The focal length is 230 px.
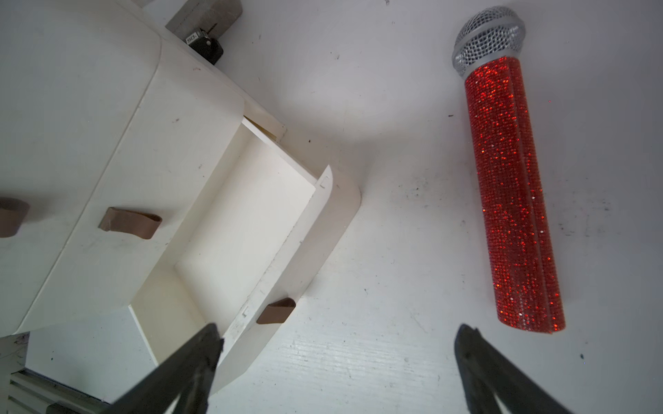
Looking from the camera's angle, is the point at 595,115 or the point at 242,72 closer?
the point at 595,115

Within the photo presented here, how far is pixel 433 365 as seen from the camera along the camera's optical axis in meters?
0.205

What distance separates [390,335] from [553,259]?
0.141 meters

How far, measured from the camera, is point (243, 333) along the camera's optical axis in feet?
0.658

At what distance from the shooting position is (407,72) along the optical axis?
0.813 ft

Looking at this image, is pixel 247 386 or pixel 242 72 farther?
pixel 242 72

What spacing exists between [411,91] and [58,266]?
0.341m

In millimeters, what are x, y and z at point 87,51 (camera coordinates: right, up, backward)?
(-139, 81, -131)

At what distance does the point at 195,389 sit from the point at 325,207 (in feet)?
0.413

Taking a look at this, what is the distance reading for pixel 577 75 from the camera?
0.192 m

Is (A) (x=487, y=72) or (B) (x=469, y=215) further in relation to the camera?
(B) (x=469, y=215)

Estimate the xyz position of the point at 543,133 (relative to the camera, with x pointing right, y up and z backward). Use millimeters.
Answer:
(177, 57, -196)

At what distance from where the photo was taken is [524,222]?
163 millimetres

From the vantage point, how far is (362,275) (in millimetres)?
240

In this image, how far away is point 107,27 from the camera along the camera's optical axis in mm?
132

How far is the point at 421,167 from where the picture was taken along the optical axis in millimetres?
231

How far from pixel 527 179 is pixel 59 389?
0.779 m

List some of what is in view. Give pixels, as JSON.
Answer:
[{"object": "sparkly red mesh-headed microphone", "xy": [513, 194]}]
